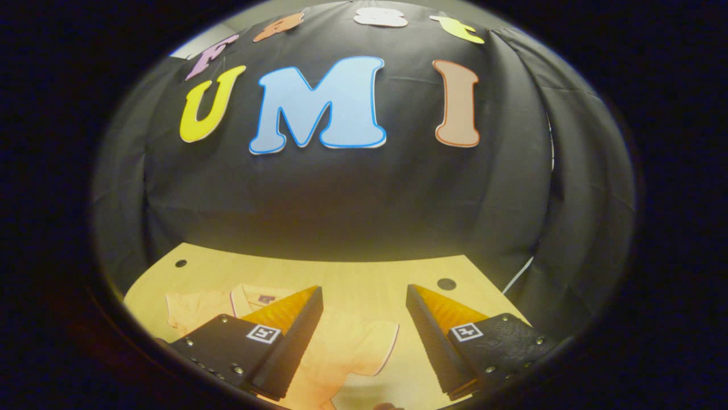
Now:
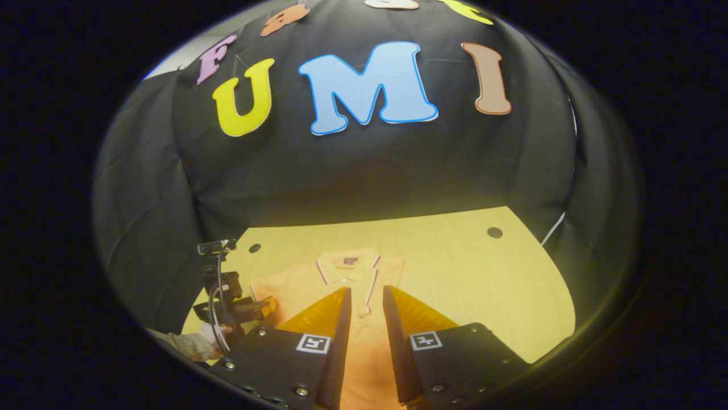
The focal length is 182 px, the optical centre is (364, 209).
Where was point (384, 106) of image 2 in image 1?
[326, 127]
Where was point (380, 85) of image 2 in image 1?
[328, 103]
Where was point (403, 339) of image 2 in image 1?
on the gripper
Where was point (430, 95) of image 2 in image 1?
[381, 117]
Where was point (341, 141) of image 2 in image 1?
[277, 163]
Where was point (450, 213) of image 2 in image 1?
[394, 259]
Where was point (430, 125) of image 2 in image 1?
[376, 153]
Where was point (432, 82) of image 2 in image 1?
[386, 103]
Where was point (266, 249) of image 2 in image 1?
[190, 267]
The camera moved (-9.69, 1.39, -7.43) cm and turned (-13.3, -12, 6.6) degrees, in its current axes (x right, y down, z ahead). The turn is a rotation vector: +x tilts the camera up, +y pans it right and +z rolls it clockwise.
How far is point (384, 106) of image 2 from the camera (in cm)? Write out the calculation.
Same point in image 1: (326, 127)
Lens distortion: too large to triangulate
Estimated depth ≈ 42.7 cm
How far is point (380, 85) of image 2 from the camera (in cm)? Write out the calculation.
Same point in image 1: (328, 103)
Lens distortion: too large to triangulate
Estimated depth ≈ 39.1 cm
